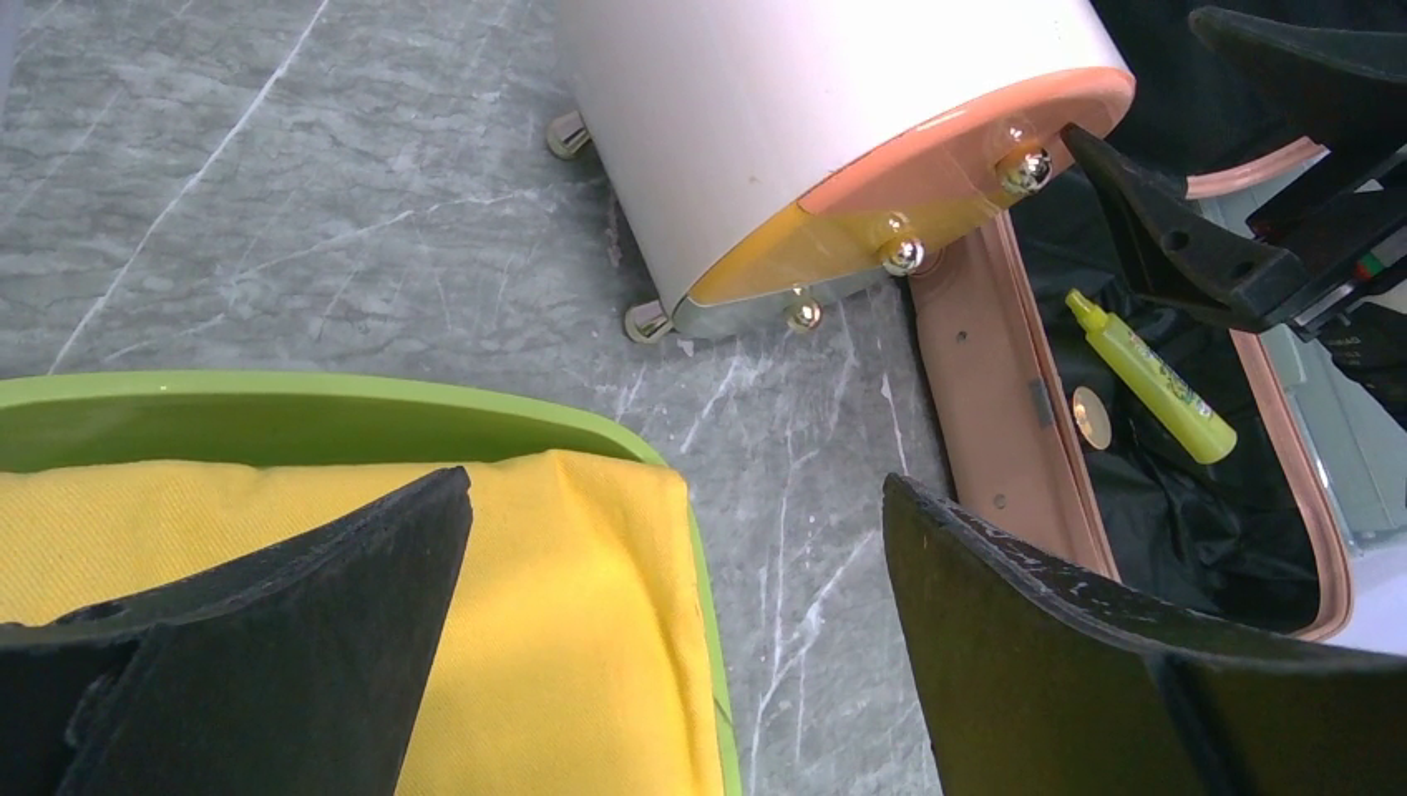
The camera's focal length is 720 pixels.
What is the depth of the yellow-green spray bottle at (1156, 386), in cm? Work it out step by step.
Actual size ≈ 21.0 cm
Endpoints: (1067, 298), (1225, 455)
Apparent size = √((1225 − 1067)² + (455 − 298)²) = 223 px
Distance from the camera = focal length × actual size ÷ apparent size = 720 × 21.0 ÷ 223 = 67.8 cm
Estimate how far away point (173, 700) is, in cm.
6.6
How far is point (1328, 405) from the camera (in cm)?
67.8
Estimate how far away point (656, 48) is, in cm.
31.3
